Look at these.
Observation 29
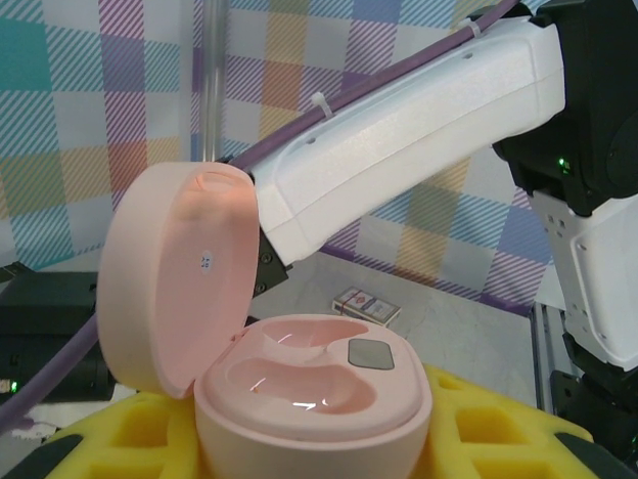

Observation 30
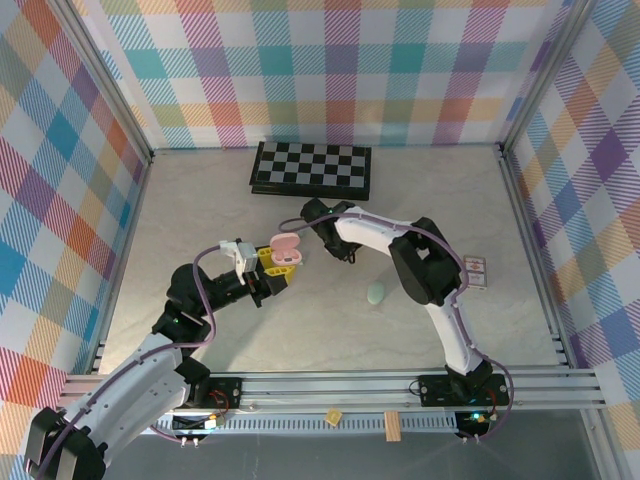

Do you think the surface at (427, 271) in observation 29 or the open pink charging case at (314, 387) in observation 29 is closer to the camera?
the open pink charging case at (314, 387) in observation 29
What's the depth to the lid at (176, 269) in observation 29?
6.7 cm
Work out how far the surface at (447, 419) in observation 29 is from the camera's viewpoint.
6.4 cm
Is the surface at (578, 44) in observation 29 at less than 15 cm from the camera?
no
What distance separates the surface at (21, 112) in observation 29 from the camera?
55.2 cm
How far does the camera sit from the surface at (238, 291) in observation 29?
9.6 cm
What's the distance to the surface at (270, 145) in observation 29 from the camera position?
21.2 cm
